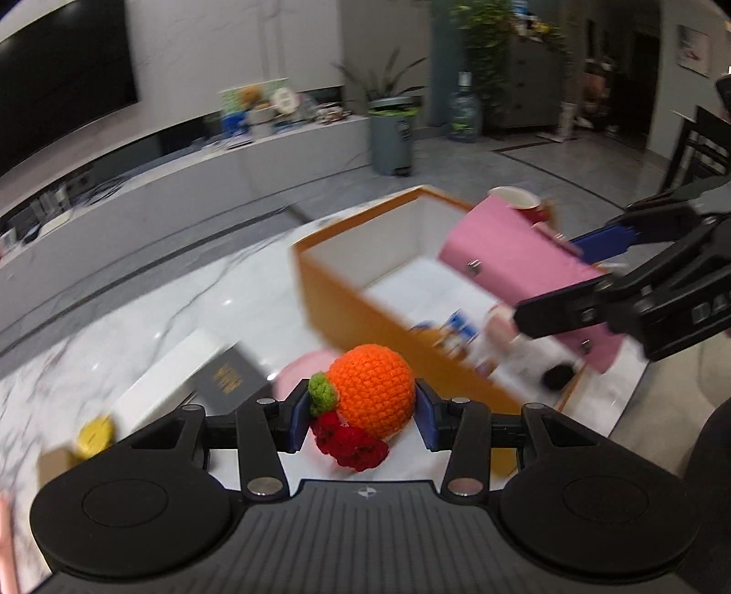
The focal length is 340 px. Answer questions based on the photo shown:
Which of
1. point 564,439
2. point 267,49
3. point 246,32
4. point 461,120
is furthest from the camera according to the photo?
point 461,120

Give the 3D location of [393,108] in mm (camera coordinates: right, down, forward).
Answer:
(149, -1084, 1646)

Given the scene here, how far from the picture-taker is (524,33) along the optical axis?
201.8cm

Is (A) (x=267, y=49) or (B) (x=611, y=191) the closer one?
(A) (x=267, y=49)

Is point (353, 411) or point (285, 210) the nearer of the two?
point (353, 411)

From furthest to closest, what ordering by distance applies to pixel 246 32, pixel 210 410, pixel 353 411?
pixel 246 32 → pixel 210 410 → pixel 353 411

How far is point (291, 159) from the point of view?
1.694 metres

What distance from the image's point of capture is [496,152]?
2264 mm

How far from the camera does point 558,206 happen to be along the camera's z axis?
5.236 feet

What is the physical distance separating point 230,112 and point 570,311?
6.421 feet

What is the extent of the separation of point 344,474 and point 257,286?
325mm

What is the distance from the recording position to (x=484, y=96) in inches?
91.09

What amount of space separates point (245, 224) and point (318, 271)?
1.338 metres

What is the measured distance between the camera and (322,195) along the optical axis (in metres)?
1.710

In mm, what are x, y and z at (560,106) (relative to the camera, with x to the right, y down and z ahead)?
(2059, -2111, 2729)

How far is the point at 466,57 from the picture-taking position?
84.37 inches

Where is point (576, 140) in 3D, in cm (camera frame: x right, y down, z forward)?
(229.7, -181.7, 289.6)

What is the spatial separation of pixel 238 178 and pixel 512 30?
8.135 feet

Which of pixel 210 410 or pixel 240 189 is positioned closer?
pixel 210 410

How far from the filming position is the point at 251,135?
1.622 m

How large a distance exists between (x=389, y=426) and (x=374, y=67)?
231.6cm

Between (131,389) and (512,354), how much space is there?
17.38 inches

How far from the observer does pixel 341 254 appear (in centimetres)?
41.8
